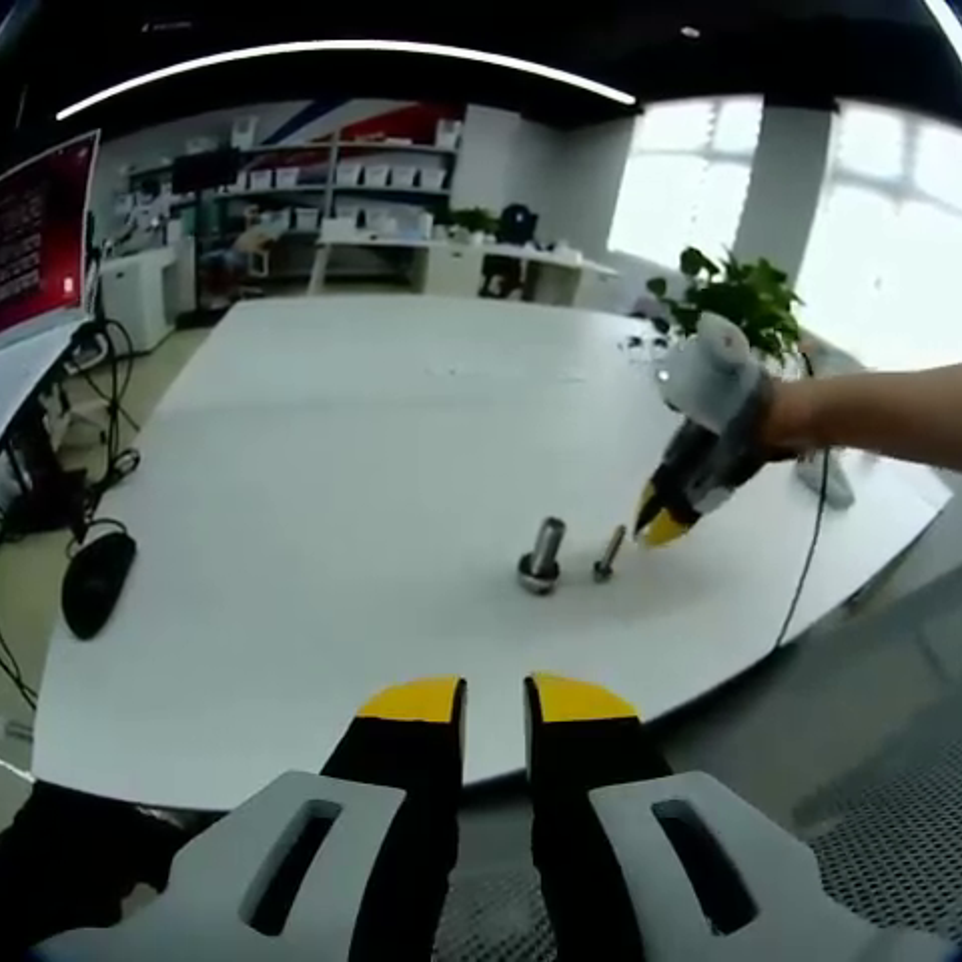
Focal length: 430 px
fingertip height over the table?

The tips are 164mm up.

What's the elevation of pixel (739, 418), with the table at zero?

Its height is 186mm.

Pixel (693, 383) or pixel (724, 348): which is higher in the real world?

It's pixel (724, 348).

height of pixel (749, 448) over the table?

It's 163mm up.

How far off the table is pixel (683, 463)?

It's 113mm up.

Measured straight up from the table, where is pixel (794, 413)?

Its height is 203mm.

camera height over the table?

It's 279mm up.

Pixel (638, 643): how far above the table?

Its height is 0mm.

